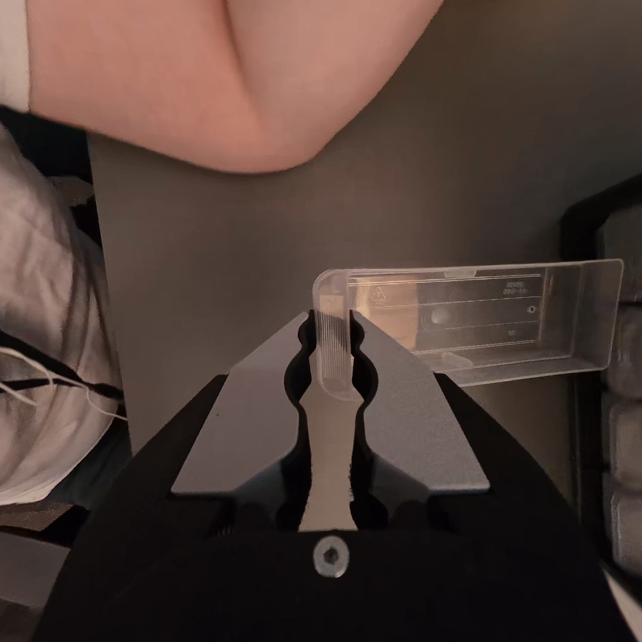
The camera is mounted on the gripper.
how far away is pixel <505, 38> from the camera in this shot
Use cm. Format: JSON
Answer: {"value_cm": 23.3}
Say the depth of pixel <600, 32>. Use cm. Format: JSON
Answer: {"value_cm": 22.6}
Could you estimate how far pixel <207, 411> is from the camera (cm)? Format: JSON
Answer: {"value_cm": 8.2}
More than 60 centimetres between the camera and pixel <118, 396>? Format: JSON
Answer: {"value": false}
